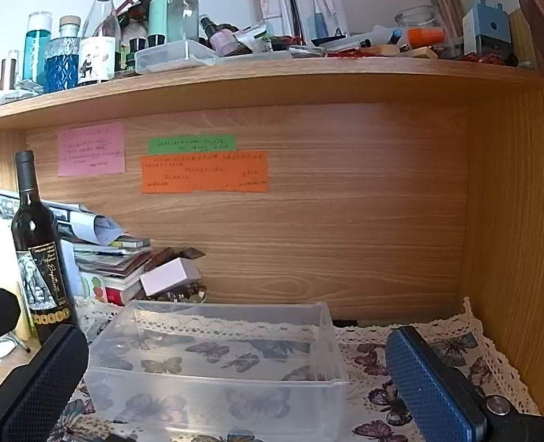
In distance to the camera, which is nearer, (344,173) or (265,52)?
(265,52)

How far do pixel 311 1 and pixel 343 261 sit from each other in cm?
39.4

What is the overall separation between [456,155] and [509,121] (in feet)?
0.456

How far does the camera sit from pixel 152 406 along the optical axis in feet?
0.947

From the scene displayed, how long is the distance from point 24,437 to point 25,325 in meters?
0.520

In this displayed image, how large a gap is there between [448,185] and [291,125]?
0.842 feet

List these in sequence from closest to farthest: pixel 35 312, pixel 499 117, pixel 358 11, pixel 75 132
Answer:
pixel 499 117 < pixel 35 312 < pixel 358 11 < pixel 75 132

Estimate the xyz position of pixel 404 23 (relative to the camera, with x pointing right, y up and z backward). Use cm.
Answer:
(17.2, 24.7, -37.3)

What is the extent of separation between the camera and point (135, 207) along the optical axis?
1.839ft

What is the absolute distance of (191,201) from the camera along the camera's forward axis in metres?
0.548

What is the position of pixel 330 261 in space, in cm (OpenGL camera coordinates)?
(9.0, -6.2, -54.1)

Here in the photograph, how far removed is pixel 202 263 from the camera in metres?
0.566

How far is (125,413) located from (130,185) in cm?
37.5

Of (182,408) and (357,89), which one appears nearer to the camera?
(182,408)

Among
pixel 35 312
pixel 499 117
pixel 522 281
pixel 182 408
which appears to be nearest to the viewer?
pixel 182 408

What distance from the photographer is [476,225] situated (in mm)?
450

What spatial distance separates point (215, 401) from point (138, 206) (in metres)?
0.376

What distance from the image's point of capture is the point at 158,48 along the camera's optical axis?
279mm

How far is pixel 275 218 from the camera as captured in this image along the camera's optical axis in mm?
538

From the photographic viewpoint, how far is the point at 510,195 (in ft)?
1.165

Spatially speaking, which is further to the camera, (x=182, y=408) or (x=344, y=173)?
(x=344, y=173)

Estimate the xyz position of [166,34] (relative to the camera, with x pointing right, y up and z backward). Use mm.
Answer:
(-132, 246, -400)

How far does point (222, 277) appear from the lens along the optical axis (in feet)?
1.858
